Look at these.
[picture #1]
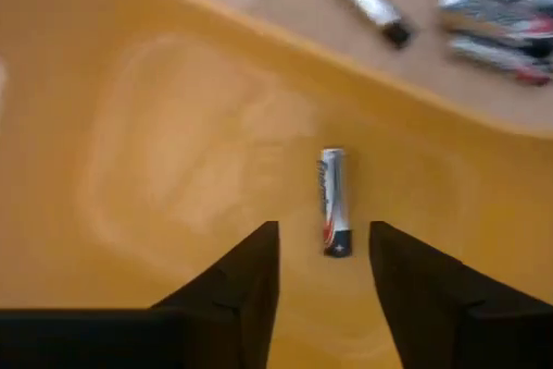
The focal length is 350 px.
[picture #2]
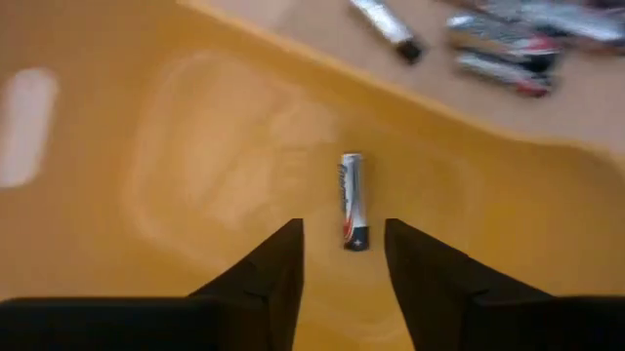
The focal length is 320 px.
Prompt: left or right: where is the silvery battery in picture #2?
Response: Right.

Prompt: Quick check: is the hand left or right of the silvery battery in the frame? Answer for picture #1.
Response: Left.

